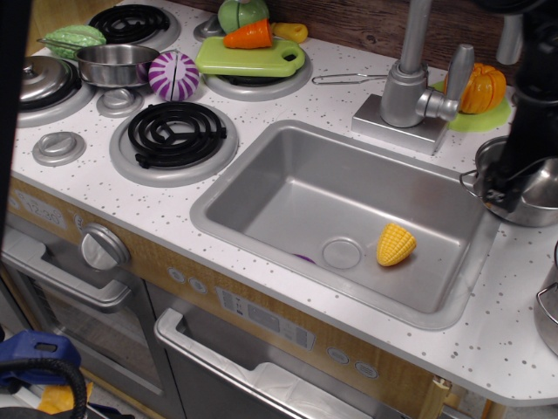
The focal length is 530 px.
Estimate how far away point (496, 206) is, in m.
0.431
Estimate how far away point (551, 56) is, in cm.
32.4
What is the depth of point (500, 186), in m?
0.386
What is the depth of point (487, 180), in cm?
40.0
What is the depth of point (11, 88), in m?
0.128
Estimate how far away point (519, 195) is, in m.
0.394
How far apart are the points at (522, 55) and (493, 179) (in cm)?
9.4
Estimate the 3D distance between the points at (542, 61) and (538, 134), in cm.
6.0
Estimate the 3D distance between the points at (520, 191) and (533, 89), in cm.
7.7
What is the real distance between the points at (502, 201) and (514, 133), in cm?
6.1
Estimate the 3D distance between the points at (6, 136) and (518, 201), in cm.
36.6
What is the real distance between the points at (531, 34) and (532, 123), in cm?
6.0
